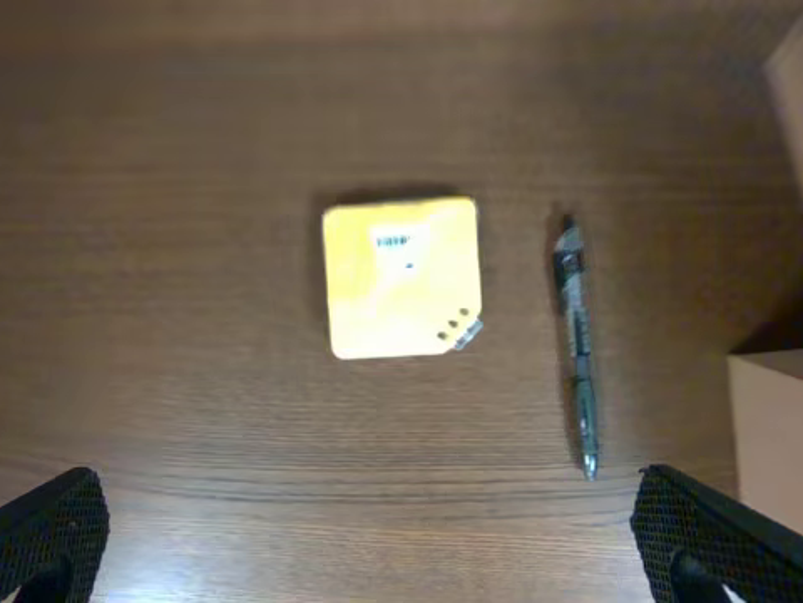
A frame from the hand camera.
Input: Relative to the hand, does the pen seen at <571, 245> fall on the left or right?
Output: right
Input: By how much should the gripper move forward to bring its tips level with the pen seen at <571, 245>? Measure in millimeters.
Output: 200 millimeters
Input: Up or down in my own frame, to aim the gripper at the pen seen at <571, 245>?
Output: down
